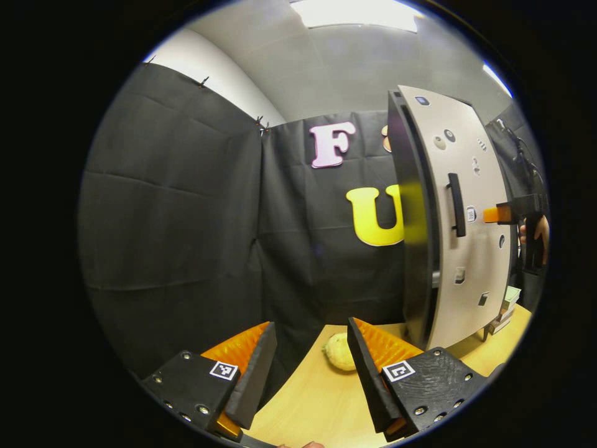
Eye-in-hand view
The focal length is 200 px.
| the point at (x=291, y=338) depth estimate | 41.5in |
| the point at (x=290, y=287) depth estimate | 42.0in |
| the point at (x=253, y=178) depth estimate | 49.4in |
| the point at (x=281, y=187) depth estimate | 46.6in |
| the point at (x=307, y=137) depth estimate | 46.3in |
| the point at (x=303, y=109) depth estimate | 103.6in |
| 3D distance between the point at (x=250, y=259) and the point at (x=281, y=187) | 20.7in |
